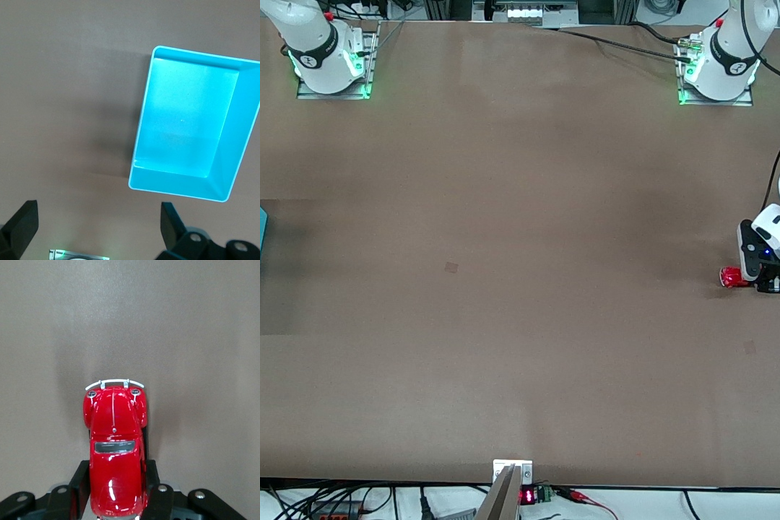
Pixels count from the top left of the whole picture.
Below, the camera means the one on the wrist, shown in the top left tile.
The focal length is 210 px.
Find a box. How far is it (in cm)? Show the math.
Pixel: (243, 124)
Endpoints: (141, 115), (250, 135)
Span in the image = √((250 - 141)² + (135 - 115)²) = 111 px
True span ≈ 24.8 cm
Depth = focal length × true span / span in the image = 210 × 24.8 / 111 = 46.9 cm
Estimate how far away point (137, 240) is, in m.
0.654
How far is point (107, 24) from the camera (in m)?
0.489
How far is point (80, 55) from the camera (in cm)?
51.0
